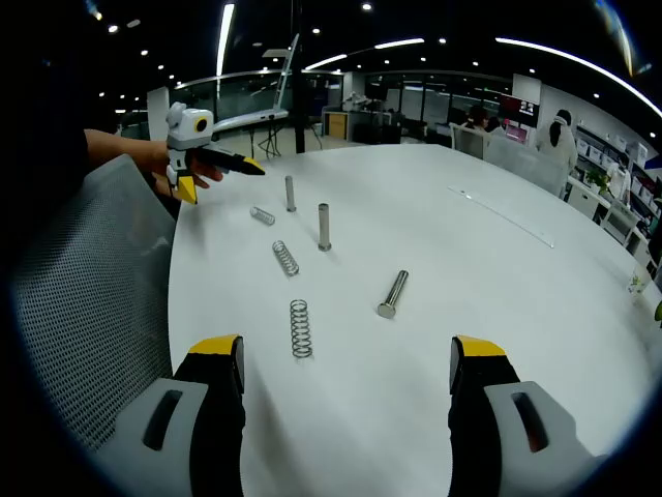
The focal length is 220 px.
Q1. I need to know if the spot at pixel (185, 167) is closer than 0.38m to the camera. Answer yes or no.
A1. yes

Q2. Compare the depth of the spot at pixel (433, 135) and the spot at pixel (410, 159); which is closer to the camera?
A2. the spot at pixel (410, 159)

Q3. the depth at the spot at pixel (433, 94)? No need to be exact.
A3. 3.85m

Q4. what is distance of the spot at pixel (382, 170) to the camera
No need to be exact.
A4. 0.56m

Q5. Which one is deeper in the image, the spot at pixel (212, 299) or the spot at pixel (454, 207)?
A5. the spot at pixel (454, 207)

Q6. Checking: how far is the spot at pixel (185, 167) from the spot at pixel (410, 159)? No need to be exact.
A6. 0.67m

